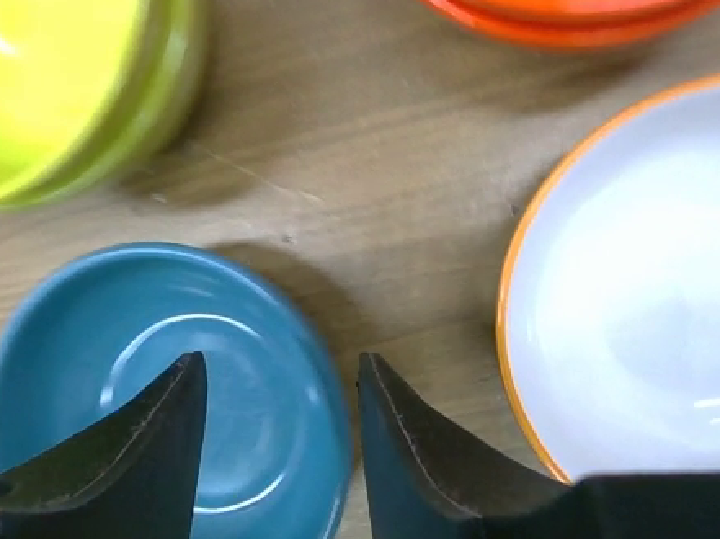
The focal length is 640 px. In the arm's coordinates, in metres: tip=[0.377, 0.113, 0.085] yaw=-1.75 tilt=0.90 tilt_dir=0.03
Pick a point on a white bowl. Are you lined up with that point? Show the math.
White bowl: pixel (663, 294)
Spot straight below the gripper: (304, 359)
Gap right in the image ≈ 0.097 m
Gap up in the image ≈ 0.016 m
Image right, in the arm's axes = (cos(yaw), sin(yaw)) = (cos(-1.75), sin(-1.75)) = (-0.178, -0.984)
Image up, in the arm's axes = (-sin(yaw), cos(yaw)) = (0.984, -0.178)
Move = gap right × image right + gap up × image up = 0.097 × (-0.178, -0.984) + 0.016 × (0.984, -0.178) = (-0.002, -0.098) m
Target = tip + move = (0.377, 0.113) + (-0.002, -0.098) = (0.375, 0.015) m
Distance to move = √((-0.002)² + (-0.098)²) = 0.098 m
Lined up (within 0.02 m)? 0.098 ≥ 0.02, so no
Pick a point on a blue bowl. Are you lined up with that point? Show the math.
Blue bowl: pixel (118, 314)
Spot straight below the gripper: (304, 359)
Gap right in the image ≈ -0.068 m
Gap up in the image ≈ 0.011 m
Image right, in the arm's axes = (cos(yaw), sin(yaw)) = (cos(-1.75), sin(-1.75)) = (-0.178, -0.984)
Image up, in the arm's axes = (-sin(yaw), cos(yaw)) = (0.984, -0.178)
Move = gap right × image right + gap up × image up = -0.068 × (-0.178, -0.984) + 0.011 × (0.984, -0.178) = (0.023, 0.065) m
Target = tip + move = (0.377, 0.113) + (0.023, 0.065) = (0.400, 0.178) m
Distance to move = √(0.023² + 0.065²) = 0.069 m
Lined up (within 0.02 m)? 0.069 ≥ 0.02, so no
